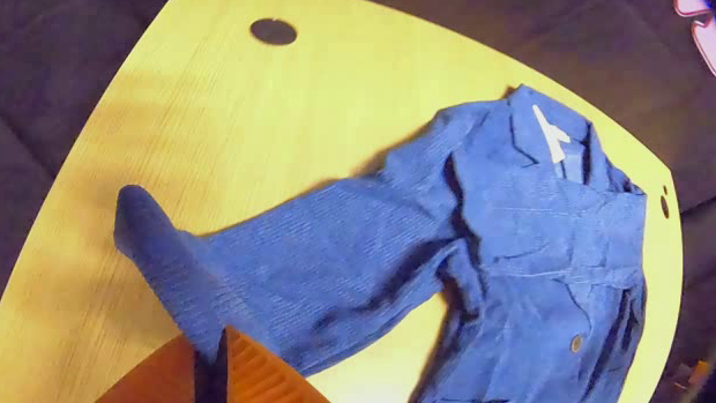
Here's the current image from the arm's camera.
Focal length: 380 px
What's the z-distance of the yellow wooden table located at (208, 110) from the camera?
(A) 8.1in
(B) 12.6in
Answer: B
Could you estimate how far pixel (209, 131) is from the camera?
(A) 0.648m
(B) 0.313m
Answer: B
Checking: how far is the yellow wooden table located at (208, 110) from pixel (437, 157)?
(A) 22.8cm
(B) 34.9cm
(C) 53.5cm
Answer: A
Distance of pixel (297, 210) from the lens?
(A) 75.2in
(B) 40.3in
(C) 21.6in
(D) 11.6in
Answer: D
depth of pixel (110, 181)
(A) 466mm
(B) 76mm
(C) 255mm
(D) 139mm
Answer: C
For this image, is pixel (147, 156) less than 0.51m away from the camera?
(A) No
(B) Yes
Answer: B
